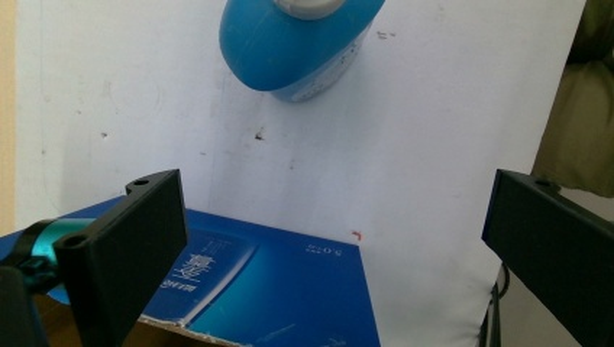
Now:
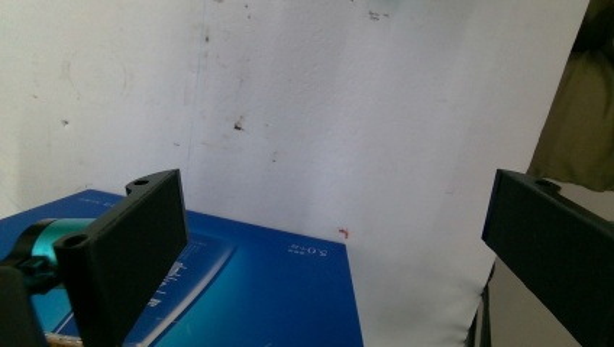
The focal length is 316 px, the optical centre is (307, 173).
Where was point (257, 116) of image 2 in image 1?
[276, 127]
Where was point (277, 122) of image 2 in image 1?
[294, 132]
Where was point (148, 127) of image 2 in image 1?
[178, 138]
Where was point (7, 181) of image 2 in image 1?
[52, 188]
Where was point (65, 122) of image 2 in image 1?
[104, 134]
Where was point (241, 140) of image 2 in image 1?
[261, 149]
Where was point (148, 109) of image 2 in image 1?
[178, 121]
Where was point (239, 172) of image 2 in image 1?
[260, 179]
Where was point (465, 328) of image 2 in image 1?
[477, 325]
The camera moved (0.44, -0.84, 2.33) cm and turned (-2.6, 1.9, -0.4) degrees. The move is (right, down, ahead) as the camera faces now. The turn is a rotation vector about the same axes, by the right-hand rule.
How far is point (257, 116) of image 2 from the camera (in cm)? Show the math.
Same point in image 1: (276, 127)
Lens distortion: small
Corrected for the turn = (276, 127) rotated by (2.6, -1.9, 0.4) degrees = (265, 112)
Shift in x = 265 - 257 = 8 px, too small to triangulate
Depth by eye: about 27.2 cm
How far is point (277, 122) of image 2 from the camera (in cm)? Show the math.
Same point in image 1: (294, 132)
Lens distortion: small
Corrected for the turn = (294, 132) rotated by (2.6, -1.9, 0.4) degrees = (284, 117)
Shift in x = 284 - 277 = 7 px, too small to triangulate
Depth by eye: about 27.3 cm
